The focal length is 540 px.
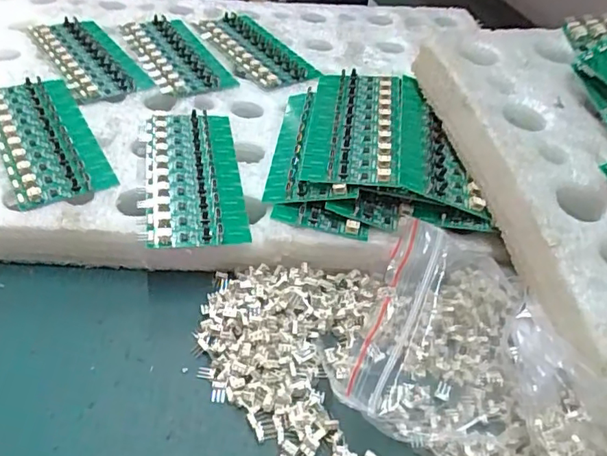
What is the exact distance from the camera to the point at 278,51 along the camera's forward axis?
50.1 cm

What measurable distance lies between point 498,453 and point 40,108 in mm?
366

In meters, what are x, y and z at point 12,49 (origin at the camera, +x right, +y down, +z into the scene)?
(-0.258, -0.158, 0.460)

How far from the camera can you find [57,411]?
0.874 ft

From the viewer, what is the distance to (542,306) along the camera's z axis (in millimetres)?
302

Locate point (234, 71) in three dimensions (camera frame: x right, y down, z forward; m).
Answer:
(-0.061, -0.136, 0.470)

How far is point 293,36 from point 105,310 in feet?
1.141

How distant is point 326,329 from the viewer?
0.315 metres

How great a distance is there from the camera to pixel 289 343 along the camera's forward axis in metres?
0.302

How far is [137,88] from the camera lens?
0.430 meters

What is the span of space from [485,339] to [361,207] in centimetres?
10.7

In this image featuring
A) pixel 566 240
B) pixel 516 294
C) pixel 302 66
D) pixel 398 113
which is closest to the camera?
pixel 566 240

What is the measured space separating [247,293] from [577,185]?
0.200 m

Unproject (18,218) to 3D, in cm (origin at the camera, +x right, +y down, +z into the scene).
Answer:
(-17.2, -0.6, 31.1)

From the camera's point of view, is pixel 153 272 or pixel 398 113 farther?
pixel 398 113

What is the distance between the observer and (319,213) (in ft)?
1.128

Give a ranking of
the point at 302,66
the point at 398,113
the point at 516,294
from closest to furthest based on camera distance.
the point at 516,294, the point at 398,113, the point at 302,66

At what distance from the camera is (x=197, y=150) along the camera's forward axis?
0.377 metres

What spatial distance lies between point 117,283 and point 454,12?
1.595ft

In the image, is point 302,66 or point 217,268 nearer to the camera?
point 217,268

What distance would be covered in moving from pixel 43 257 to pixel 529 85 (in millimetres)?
339

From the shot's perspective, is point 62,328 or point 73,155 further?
point 73,155

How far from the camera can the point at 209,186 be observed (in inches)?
13.79
